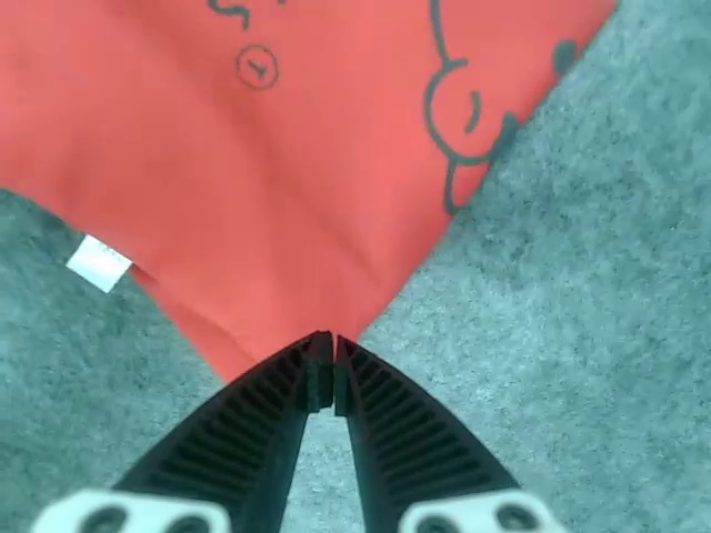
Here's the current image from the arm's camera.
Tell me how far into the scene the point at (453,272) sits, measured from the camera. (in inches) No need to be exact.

Depth: 7 in.

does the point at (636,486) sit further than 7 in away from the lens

Yes.

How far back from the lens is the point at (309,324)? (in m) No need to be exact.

Around 0.17 m.

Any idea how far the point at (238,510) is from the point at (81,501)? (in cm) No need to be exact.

Roughly 2 cm.

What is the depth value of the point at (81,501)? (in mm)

I'd say 71 mm.

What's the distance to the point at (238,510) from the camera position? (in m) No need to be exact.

Approximately 0.08 m.

